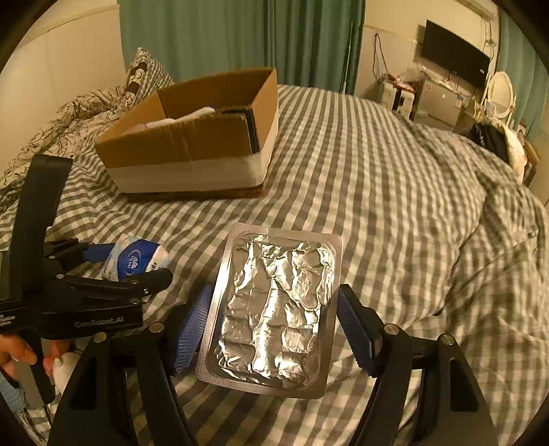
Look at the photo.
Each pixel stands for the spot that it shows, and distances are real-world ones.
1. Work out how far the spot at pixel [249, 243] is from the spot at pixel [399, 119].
0.545 m
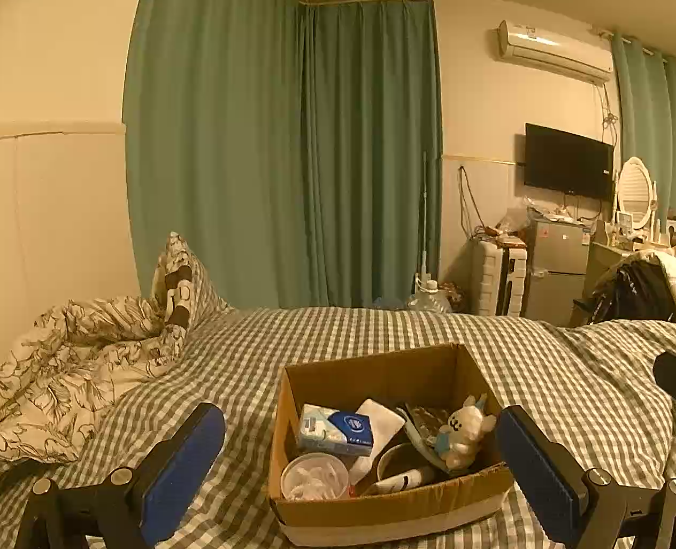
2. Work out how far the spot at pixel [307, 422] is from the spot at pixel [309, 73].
2.355 m
